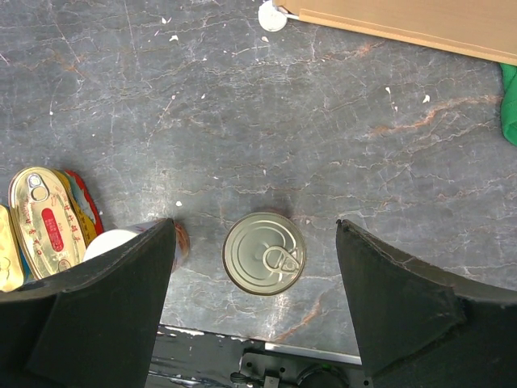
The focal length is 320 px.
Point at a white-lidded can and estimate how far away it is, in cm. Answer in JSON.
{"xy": [111, 238], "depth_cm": 26.5}
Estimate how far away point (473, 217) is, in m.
0.377
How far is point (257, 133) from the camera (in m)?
0.383
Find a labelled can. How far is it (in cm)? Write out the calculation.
Pixel: (45, 221)
Edge pixels: (15, 230), (73, 209)
Apparent size = √((73 − 15)² + (230 − 209)²) = 62 px
True size ≈ 6.9 cm
Depth = focal length × true size ÷ apparent size = 320 × 6.9 ÷ 62 = 35.6 cm
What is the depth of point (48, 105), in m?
0.389
